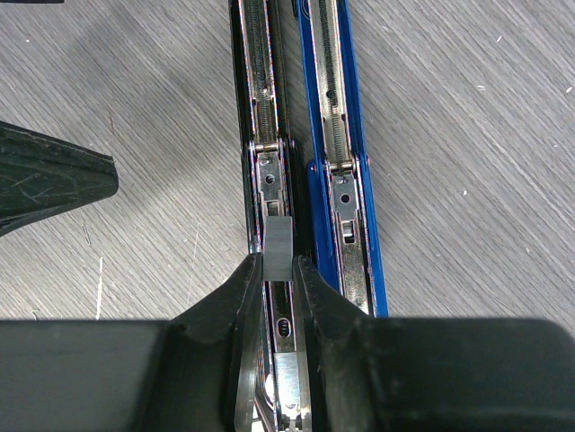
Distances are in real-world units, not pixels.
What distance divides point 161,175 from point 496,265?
7.37 inches

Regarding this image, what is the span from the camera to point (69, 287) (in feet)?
0.676

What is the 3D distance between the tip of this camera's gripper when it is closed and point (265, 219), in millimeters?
24

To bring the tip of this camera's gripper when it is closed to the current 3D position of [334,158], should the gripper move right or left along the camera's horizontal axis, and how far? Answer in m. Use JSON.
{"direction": "right", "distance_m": 0.026}

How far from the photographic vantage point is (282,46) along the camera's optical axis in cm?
18.5

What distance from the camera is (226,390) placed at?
0.191 ft

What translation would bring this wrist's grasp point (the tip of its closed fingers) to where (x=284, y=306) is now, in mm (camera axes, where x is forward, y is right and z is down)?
(18, 3, 23)

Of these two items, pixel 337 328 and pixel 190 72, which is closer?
pixel 337 328

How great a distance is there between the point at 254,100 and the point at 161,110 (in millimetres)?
60

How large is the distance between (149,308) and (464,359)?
0.199 meters

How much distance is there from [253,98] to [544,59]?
0.146 metres

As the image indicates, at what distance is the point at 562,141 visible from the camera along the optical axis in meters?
0.177

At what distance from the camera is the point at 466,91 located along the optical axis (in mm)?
179

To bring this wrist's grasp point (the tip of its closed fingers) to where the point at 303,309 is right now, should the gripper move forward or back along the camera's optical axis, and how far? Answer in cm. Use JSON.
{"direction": "back", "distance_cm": 6.1}

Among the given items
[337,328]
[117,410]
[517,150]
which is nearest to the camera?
[117,410]

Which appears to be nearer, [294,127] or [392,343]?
[392,343]

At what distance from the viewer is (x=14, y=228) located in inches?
3.85

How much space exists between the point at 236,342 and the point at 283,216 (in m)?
0.097

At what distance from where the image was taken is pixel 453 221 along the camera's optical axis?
185 millimetres

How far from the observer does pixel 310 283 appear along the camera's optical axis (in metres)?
0.106

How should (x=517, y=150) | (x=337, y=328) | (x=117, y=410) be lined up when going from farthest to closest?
(x=517, y=150) → (x=337, y=328) → (x=117, y=410)

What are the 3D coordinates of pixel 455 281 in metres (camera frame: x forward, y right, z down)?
(0.187, 0.092, 0.032)

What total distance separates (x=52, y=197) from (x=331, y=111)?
0.117m

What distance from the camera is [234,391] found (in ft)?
0.211

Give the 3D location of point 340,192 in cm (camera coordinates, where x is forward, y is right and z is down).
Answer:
(16.3, 2.7, -1.3)

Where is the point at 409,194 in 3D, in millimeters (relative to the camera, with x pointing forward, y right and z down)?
(186, 67, -13)
